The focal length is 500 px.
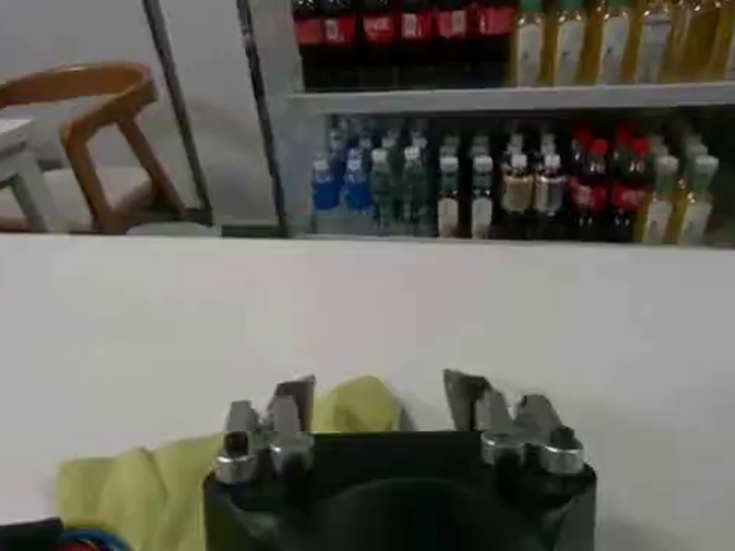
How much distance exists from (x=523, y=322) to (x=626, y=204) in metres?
0.883

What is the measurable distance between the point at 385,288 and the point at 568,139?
97.0 centimetres

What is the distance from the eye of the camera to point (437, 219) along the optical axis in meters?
1.142

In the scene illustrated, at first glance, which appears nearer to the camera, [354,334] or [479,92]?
[354,334]

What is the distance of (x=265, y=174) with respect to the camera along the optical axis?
1.853 metres

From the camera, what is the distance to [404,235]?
1183 mm

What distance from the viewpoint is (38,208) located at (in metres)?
0.870

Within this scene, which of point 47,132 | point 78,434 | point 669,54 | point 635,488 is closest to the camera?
point 635,488

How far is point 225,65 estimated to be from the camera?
1662 millimetres

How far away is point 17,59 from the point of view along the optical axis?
72.16 inches

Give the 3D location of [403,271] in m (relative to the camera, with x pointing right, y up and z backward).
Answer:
(0.024, 0.002, -0.334)

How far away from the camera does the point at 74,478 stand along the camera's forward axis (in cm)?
21.8

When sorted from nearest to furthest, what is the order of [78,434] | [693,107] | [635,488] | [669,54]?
[635,488] < [78,434] < [669,54] < [693,107]

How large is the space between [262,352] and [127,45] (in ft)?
5.957

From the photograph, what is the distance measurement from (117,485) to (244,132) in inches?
67.36

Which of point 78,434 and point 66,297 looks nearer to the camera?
point 78,434

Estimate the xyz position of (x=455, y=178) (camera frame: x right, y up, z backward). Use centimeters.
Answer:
(19.3, 21.0, -108.7)

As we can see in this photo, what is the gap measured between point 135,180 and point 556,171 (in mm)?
1129

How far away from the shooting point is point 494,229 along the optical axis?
111.9cm

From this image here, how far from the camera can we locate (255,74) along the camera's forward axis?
0.968 meters

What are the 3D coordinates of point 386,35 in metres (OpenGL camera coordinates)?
(0.038, 0.468, -0.972)

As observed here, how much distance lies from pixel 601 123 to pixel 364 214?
0.566m

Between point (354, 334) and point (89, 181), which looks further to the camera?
point (89, 181)
